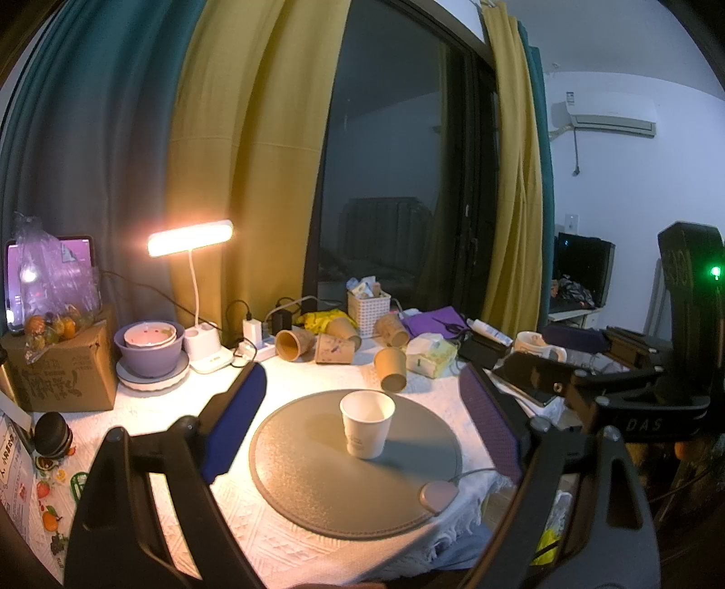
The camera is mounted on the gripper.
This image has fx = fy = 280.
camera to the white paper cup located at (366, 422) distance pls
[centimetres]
31.6 cm
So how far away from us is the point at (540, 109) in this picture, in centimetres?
102.5 cm
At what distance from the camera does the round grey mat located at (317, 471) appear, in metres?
0.314 m
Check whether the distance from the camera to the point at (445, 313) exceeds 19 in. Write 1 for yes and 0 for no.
1
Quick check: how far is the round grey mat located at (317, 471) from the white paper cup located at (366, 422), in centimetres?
10.2 cm
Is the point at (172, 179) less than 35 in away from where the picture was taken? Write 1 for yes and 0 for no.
1
